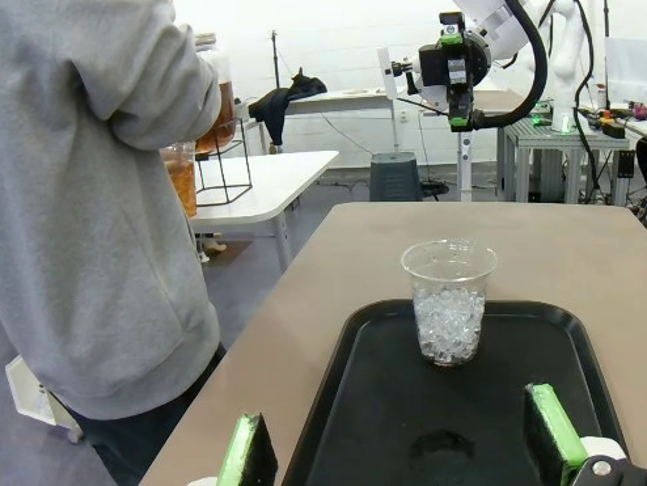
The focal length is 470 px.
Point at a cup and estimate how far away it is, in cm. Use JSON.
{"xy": [436, 284], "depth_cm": 41.5}
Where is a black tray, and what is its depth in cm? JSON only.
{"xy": [410, 473], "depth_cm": 35.0}
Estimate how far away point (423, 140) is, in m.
3.75
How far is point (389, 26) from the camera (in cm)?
350.5
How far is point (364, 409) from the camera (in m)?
0.42
